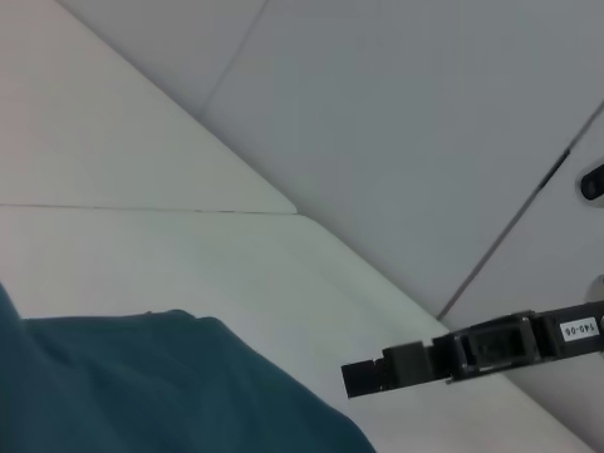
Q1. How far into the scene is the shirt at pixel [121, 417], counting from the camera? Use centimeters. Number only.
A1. 33.6

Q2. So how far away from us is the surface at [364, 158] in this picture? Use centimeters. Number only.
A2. 85.4

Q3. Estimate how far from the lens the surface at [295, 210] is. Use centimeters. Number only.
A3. 86.2

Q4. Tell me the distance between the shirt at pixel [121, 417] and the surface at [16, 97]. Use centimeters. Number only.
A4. 40.8

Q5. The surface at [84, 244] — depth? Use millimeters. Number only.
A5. 497

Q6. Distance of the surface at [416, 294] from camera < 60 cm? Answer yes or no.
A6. No.

